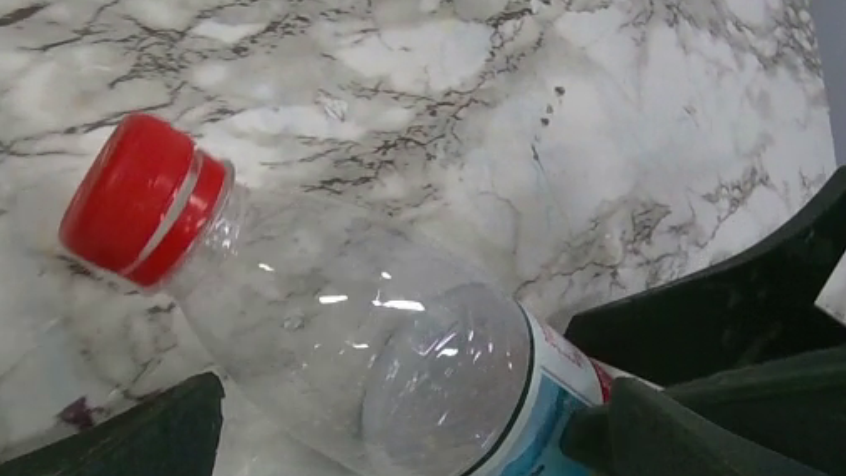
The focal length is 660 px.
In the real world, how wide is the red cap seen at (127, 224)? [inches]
0.9 inches, roughly.

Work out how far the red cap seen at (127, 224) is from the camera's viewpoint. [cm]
The depth is 11.8 centimeters.

